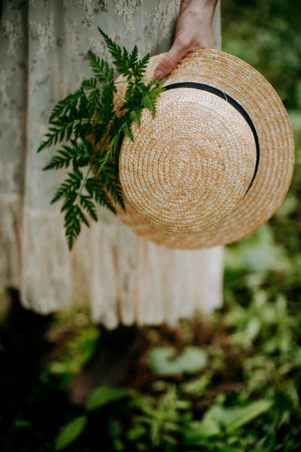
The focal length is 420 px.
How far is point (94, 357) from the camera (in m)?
1.100
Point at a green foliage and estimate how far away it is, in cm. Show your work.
Position in the image: (101, 129)
Opposite edges: (68, 246), (124, 47)
Apparent size = √((124 − 68)² + (246 − 47)²) = 207 px
Real size ≈ 32.8 cm
Distance from the camera = focal length × real size ÷ apparent size = 420 × 32.8 ÷ 207 = 66.6 cm
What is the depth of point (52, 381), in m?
1.048
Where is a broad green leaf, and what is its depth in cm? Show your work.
Position in the image: (225, 420)
Opposite edges: (186, 435), (271, 402)
Apparent size = √((271 − 186)² + (435 − 402)²) = 91 px
Real size ≈ 18.5 cm
Distance from the camera = focal length × real size ÷ apparent size = 420 × 18.5 ÷ 91 = 85.4 cm
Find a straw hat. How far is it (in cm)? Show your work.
Position in the image: (206, 154)
Opposite edges: (169, 247), (240, 60)
Apparent size = √((240 − 169)² + (247 − 60)²) = 200 px
Real size ≈ 30.9 cm
Distance from the camera = focal length × real size ÷ apparent size = 420 × 30.9 ÷ 200 = 64.9 cm
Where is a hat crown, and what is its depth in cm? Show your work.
Position in the image: (187, 161)
Opposite edges: (151, 224), (223, 99)
Apparent size = √((223 − 151)² + (224 − 99)²) = 144 px
Real size ≈ 21.5 cm
Distance from the camera = focal length × real size ÷ apparent size = 420 × 21.5 ÷ 144 = 62.7 cm
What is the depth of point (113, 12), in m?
0.677
